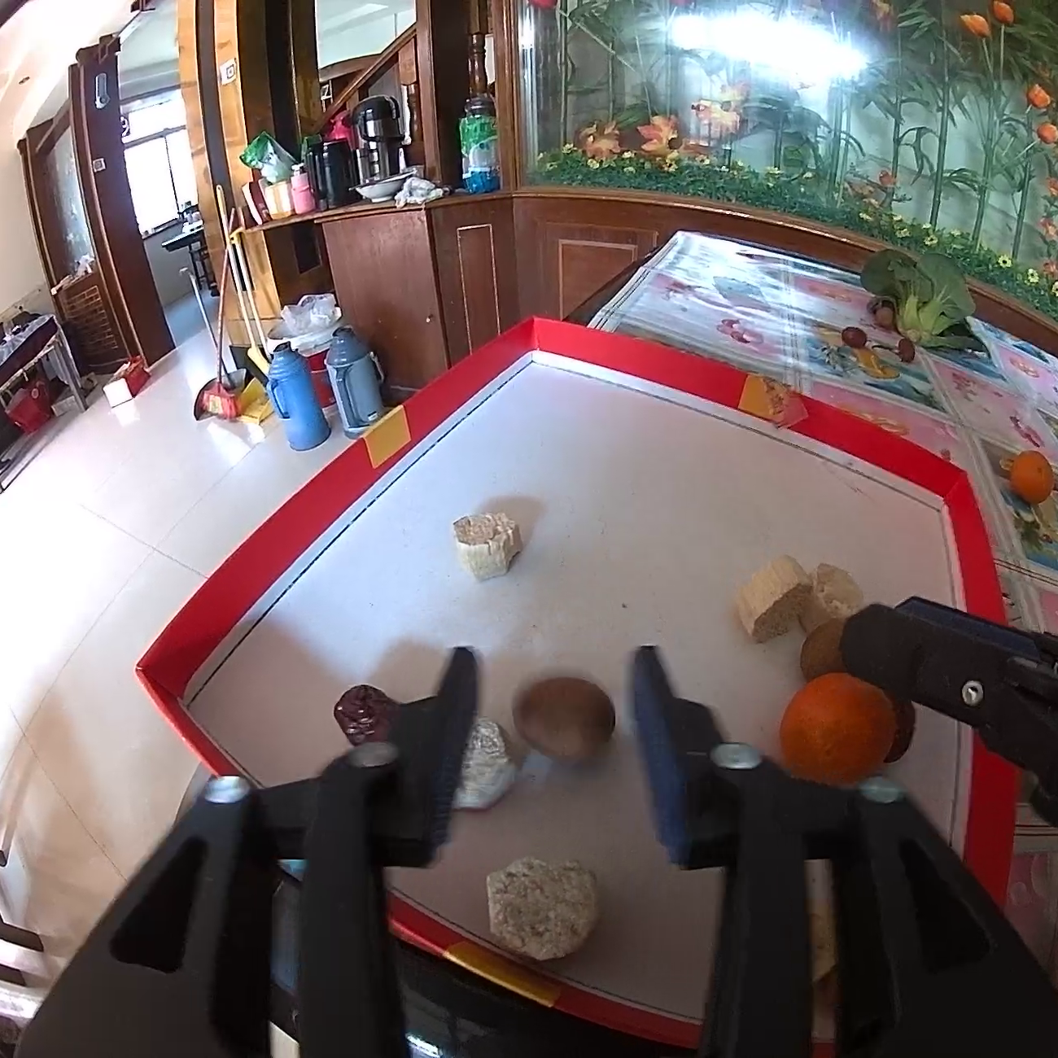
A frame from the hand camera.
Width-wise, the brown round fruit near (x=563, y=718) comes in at twenty-six millimetres.
